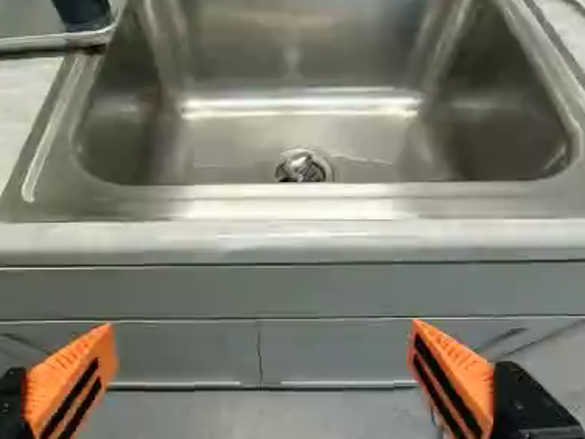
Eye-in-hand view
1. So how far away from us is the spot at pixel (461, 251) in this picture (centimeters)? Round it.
35
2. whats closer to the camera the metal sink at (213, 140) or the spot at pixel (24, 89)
spot at pixel (24, 89)
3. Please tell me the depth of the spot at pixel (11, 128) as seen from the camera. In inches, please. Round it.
15
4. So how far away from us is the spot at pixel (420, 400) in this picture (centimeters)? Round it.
106
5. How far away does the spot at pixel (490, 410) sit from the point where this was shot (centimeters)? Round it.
12
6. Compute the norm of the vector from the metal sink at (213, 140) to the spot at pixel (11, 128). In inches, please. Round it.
13
